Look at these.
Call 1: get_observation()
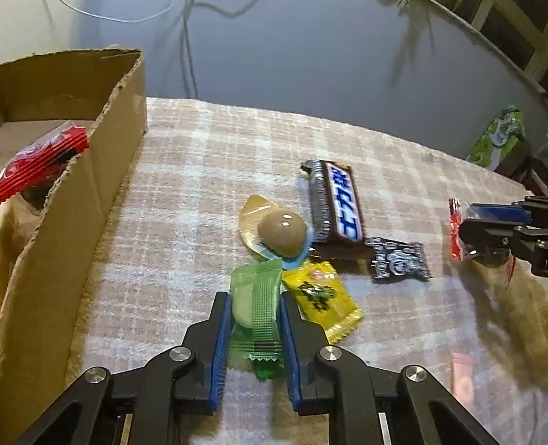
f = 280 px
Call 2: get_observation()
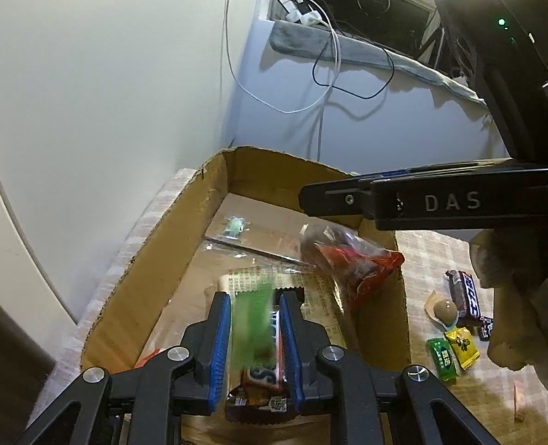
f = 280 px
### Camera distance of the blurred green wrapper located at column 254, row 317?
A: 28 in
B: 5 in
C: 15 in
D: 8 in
B

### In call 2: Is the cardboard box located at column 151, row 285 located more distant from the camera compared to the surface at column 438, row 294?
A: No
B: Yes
A

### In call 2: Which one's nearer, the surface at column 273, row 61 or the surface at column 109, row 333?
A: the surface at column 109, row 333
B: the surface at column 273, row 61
A

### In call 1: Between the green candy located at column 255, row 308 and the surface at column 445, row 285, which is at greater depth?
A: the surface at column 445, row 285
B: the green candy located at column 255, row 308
A

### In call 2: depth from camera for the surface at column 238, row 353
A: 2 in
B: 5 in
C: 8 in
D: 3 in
B

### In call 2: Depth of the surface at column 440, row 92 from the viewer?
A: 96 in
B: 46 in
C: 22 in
C

